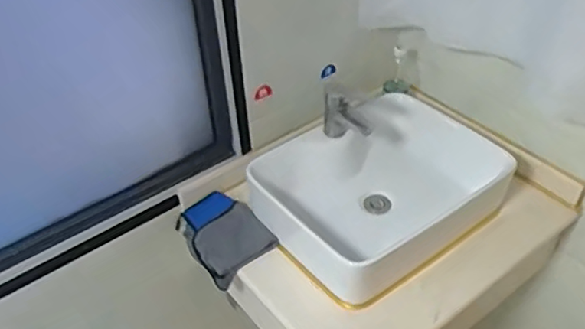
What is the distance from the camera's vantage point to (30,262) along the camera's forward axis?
120.9cm

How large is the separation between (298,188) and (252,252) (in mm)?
204

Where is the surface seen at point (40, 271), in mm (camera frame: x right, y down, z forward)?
(-541, 232, 1211)

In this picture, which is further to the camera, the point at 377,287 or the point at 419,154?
the point at 419,154

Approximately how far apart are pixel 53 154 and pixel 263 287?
2.026 ft

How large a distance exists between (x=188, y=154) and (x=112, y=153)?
0.185 m

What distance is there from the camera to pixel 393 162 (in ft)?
4.667

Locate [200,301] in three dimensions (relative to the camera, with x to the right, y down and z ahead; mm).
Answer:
(-326, 484, 1990)

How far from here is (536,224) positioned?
4.227ft

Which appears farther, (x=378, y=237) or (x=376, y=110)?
(x=376, y=110)

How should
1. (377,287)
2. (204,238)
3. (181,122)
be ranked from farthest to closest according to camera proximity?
(181,122)
(204,238)
(377,287)

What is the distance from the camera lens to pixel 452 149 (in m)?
1.374

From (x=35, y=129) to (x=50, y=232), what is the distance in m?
0.279

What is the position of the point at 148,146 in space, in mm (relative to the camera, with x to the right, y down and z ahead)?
(-363, -45, 1414)

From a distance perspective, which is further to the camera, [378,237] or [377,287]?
[378,237]

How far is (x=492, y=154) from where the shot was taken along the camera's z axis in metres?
1.318

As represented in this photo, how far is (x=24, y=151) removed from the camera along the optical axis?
4.435 feet

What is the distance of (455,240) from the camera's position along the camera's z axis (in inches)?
49.88

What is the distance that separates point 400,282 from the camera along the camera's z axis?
116.0cm

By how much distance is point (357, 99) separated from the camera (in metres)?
1.551

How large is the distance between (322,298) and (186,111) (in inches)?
24.12

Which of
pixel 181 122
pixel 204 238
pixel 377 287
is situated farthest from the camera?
pixel 181 122

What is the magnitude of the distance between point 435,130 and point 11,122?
1.034m
